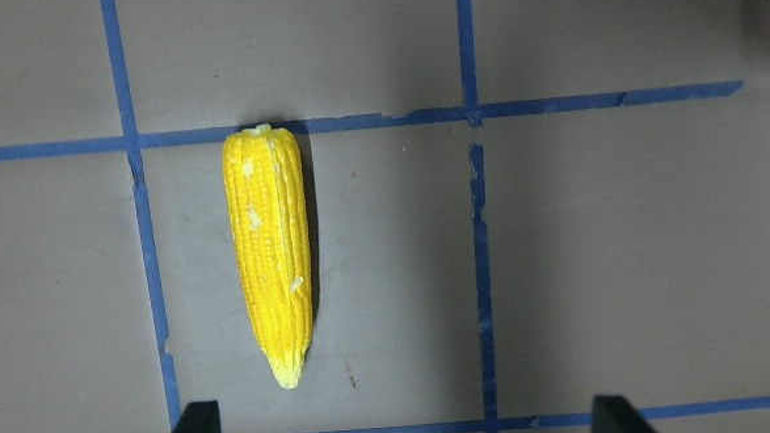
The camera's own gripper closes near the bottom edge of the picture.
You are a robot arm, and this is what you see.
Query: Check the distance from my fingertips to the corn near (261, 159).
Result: 9 inches
